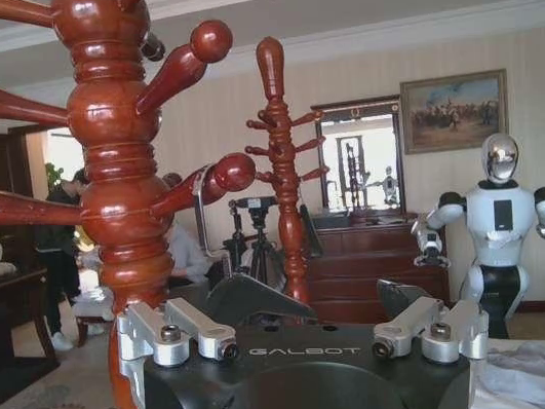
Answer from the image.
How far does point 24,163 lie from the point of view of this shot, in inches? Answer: Its depth is about 172.9 in.
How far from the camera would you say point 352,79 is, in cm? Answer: About 349.7 cm.
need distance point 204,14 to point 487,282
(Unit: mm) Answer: roughly 2418 mm
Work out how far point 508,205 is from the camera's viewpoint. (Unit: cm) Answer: 182.0 cm from the camera.
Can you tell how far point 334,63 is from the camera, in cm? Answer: I'd say 351.5 cm.
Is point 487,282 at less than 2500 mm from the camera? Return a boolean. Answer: True
